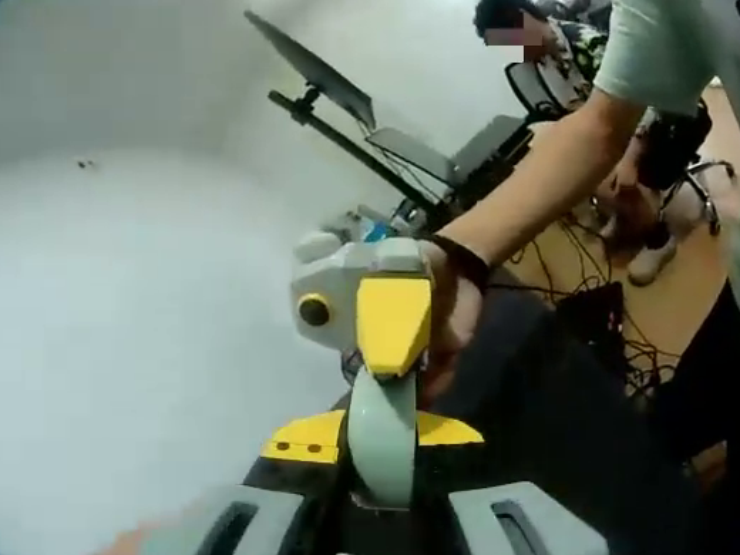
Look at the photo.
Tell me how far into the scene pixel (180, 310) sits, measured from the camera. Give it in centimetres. 82.7 centimetres or so.
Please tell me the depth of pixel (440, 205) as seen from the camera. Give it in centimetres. Somewhere near 84.0 centimetres.
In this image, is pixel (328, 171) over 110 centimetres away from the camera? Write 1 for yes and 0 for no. 1
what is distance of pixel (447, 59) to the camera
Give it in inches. It's 74.7 inches away.
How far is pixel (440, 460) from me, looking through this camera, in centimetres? Estimated at 7.2 centimetres.
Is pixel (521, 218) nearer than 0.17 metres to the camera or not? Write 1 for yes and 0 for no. 0
